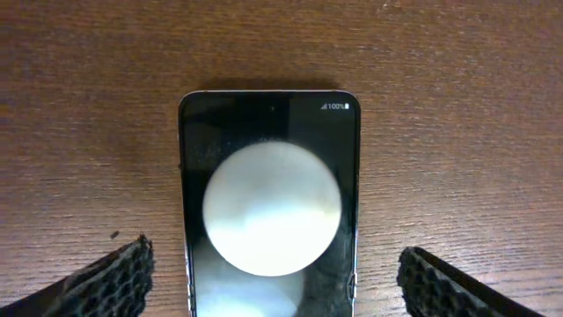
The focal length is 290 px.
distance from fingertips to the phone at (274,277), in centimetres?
approx. 3 centimetres
